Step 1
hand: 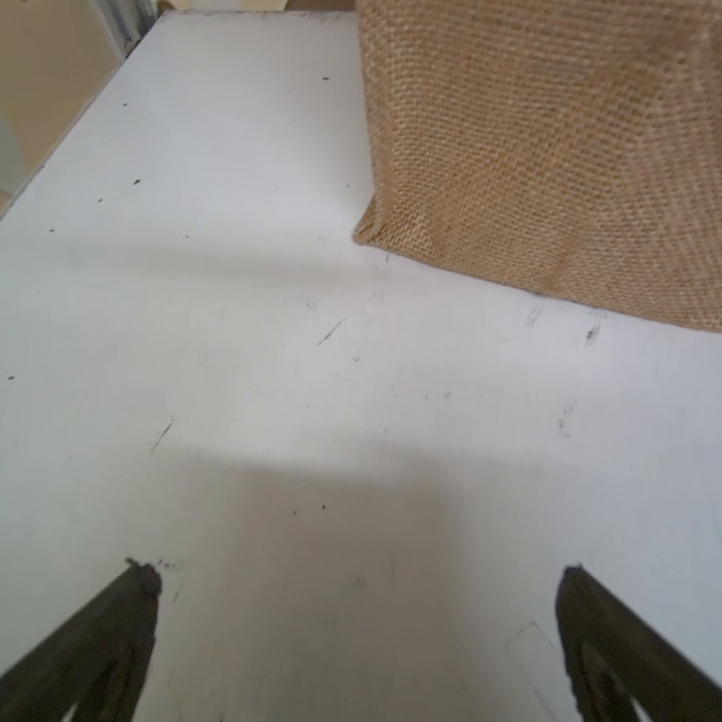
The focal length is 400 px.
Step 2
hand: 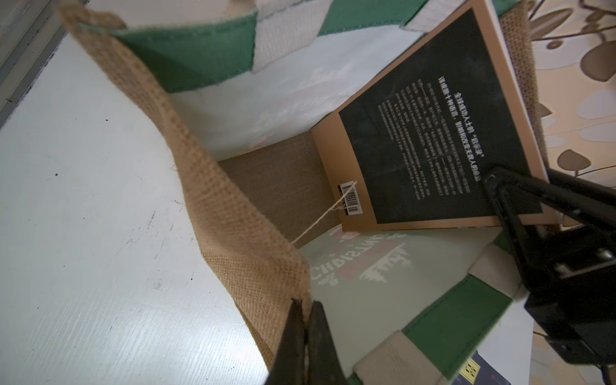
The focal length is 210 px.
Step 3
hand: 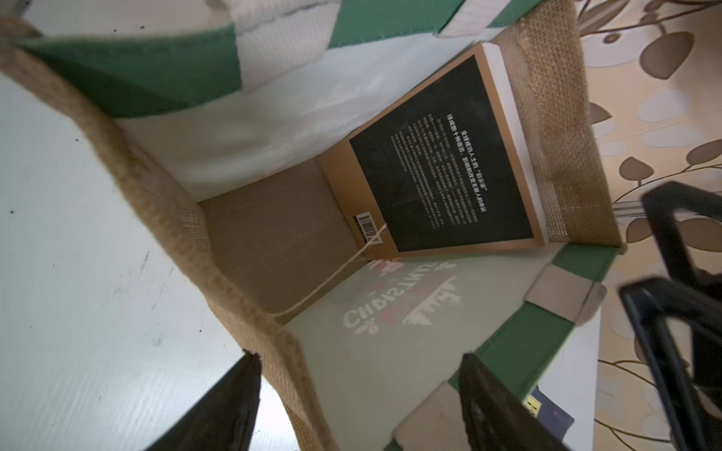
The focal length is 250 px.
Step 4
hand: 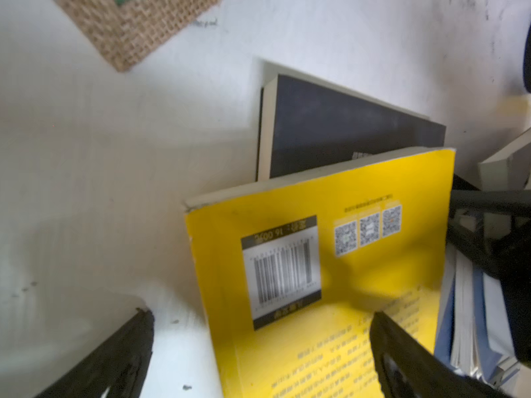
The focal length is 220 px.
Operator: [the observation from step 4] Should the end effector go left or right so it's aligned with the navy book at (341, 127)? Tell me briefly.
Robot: Right, that's it.
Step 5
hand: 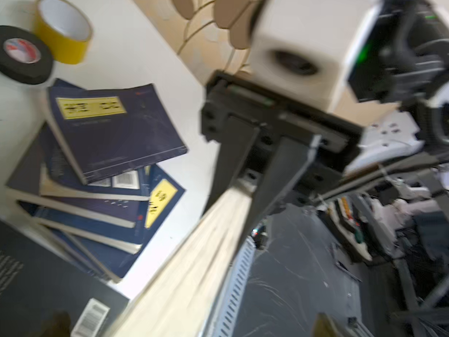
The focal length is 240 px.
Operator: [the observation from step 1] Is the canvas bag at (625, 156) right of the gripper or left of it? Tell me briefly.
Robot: Right, judging by the image.
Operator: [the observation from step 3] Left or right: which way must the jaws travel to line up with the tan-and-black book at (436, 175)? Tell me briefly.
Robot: My answer: right.
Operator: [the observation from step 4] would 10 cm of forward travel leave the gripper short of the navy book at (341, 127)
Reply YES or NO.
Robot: NO
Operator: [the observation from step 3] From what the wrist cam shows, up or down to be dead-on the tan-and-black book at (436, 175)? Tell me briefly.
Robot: Go up.
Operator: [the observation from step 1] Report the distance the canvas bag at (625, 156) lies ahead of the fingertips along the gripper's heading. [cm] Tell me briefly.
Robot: 6.7 cm more.
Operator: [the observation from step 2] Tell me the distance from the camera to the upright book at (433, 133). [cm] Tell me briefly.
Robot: Somewhere near 19.2 cm.
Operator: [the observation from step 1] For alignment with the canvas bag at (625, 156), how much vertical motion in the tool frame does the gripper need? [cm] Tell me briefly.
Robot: I'd say 8.5 cm up.
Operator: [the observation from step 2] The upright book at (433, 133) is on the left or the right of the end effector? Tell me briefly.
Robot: Looks like right.
